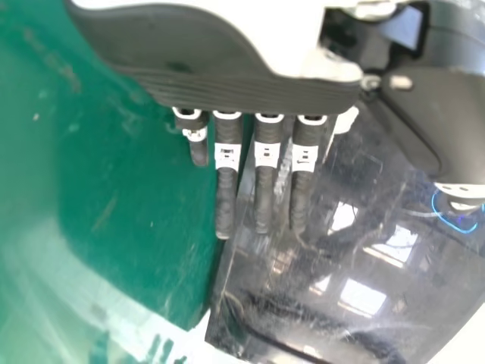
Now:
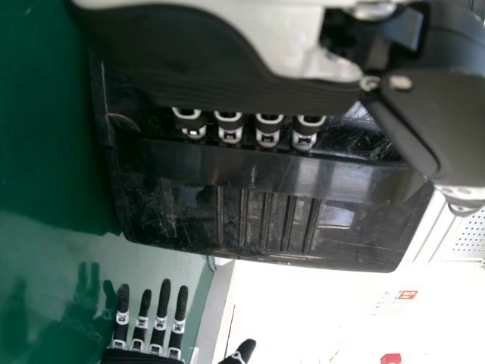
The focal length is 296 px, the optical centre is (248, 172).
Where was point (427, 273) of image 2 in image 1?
out of view
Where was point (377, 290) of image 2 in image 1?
out of view
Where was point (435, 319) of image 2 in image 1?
out of view
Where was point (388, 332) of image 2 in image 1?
out of view
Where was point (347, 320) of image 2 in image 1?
out of view
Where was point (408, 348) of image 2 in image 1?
out of view
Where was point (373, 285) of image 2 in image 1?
out of view
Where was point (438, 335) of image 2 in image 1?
out of view
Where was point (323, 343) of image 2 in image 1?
out of view
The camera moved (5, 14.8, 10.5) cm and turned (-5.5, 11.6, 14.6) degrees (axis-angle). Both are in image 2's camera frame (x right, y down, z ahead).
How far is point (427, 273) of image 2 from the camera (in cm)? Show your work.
Match in image 1: out of view, so can't triangulate
Depth by eye ≈ 71.2 cm
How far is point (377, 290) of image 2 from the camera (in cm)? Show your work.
Match in image 1: out of view, so can't triangulate
Depth by eye ≈ 77.5 cm
